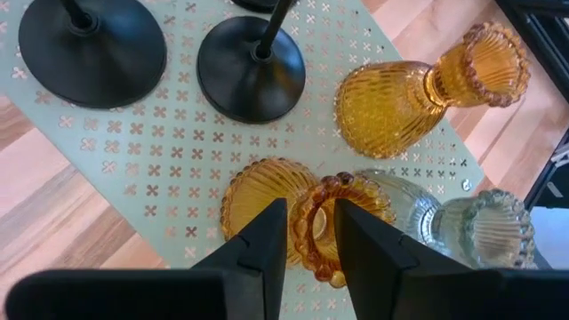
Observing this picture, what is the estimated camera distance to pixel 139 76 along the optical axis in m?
0.161

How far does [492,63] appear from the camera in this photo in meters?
0.137

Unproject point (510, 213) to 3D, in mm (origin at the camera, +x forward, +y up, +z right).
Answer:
(127, -23, 100)

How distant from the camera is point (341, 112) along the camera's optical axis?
205 mm

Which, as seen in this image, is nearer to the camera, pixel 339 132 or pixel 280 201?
pixel 280 201

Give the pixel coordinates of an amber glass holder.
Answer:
(302, 213)

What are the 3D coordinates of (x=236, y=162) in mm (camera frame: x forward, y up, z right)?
(184, 0, -32)

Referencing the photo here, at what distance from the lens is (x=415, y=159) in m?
0.230

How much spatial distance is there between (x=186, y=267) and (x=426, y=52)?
1.399 feet

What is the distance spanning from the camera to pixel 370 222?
8.2cm

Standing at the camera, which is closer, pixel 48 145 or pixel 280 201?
pixel 280 201

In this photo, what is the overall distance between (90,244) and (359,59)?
0.289 meters

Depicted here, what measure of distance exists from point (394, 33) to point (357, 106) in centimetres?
27.4

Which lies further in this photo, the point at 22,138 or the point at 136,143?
the point at 22,138

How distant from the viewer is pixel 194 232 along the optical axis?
0.566ft

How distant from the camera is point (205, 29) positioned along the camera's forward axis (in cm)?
18.5

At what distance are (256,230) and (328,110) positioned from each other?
0.487 feet

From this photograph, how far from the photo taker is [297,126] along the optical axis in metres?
0.201
